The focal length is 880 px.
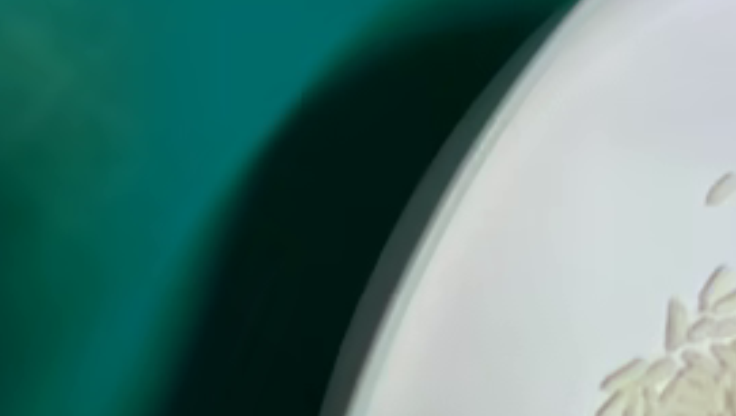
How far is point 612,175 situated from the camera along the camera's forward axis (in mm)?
108

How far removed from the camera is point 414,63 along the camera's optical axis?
148mm

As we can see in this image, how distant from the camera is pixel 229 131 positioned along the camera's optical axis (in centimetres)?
13.1

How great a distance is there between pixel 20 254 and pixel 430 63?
0.07 meters

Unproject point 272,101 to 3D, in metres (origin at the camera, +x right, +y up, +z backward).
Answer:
(-0.015, 0.016, -0.135)

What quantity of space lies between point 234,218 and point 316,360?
0.03 meters

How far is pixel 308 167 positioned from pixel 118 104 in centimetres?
3.1

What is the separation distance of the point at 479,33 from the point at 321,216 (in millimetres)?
44

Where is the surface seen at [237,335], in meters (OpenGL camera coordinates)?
(-0.020, -0.019, -0.131)

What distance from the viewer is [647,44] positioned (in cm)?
10.9

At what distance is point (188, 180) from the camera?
0.13 meters

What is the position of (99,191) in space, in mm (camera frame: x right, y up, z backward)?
(-38, 2, -121)

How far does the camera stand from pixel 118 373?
0.12 m

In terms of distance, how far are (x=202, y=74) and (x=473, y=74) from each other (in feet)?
0.16

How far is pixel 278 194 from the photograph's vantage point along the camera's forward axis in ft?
0.44

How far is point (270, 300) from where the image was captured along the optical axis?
134mm

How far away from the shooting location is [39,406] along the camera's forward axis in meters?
0.12

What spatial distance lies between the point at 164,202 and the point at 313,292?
0.03m
